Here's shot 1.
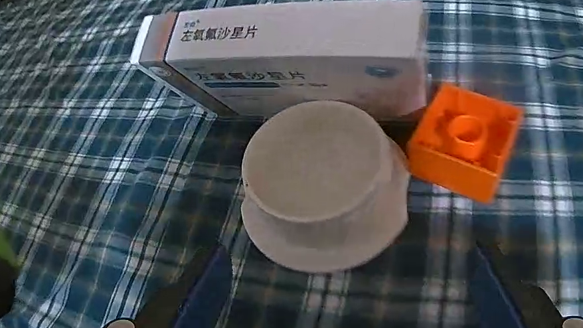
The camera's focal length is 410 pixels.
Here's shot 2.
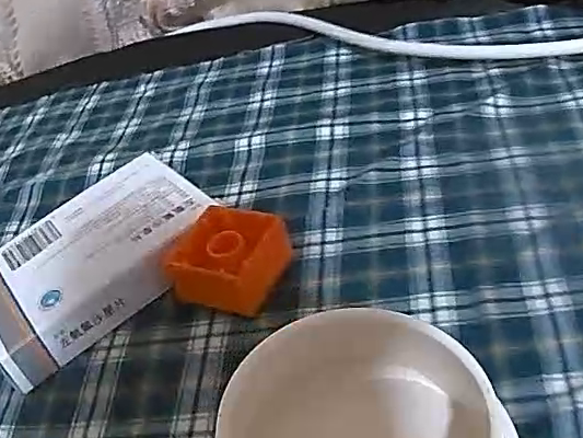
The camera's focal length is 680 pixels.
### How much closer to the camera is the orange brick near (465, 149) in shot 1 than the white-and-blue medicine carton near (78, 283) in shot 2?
97 mm.

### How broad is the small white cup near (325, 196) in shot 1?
Around 56 mm.

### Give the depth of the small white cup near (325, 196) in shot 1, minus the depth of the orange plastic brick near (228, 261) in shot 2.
-98 mm.

